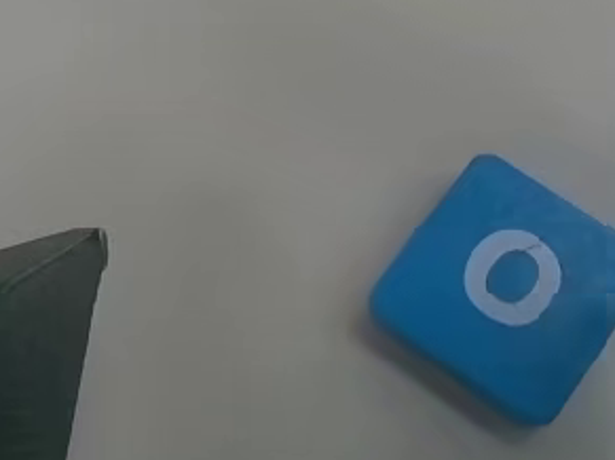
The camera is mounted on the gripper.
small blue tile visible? yes
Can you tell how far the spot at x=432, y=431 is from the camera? approximately 114 millimeters
